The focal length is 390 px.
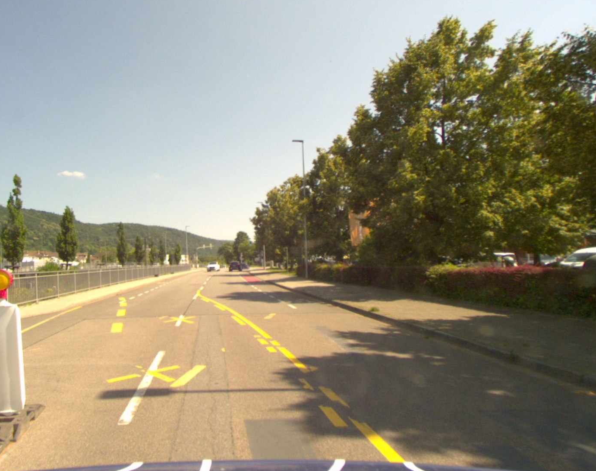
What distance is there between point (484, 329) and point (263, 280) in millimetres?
23864

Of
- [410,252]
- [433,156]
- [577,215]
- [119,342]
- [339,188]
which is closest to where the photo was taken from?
[119,342]

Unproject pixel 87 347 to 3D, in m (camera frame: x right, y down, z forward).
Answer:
(-4.36, 2.31, 7.24)

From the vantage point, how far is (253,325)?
1017 centimetres

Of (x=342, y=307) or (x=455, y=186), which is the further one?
(x=455, y=186)

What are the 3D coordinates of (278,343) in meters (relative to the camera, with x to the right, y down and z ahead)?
(-0.48, 2.22, 8.03)

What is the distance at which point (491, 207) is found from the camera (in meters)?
16.2

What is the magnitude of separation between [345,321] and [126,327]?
5.94 meters

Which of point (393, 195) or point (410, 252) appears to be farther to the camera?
point (410, 252)

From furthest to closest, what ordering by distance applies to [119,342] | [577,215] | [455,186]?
[455,186]
[577,215]
[119,342]

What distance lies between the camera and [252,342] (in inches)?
314

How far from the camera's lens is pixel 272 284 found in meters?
27.5

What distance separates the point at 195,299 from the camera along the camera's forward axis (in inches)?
657

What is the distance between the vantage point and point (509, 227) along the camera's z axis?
1667 centimetres

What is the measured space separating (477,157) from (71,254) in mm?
22641

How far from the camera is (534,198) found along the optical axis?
15459 mm

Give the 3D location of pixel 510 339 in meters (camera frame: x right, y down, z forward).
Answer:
(3.82, 1.99, 8.41)

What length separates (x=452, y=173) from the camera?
16.1 metres

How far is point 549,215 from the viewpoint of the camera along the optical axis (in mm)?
17666

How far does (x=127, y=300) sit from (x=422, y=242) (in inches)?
507

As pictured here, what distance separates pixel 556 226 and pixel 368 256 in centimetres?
896

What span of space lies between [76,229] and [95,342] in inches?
754
